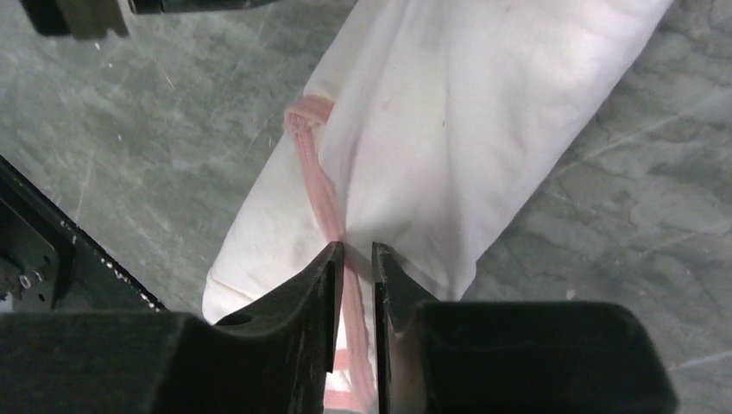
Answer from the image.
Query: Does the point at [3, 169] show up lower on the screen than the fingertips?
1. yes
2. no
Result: 2
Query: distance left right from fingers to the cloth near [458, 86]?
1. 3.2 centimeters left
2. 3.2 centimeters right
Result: 2
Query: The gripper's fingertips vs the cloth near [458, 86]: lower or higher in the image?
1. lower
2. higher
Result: 1
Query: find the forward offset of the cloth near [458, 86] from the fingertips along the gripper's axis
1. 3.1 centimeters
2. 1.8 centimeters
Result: 2
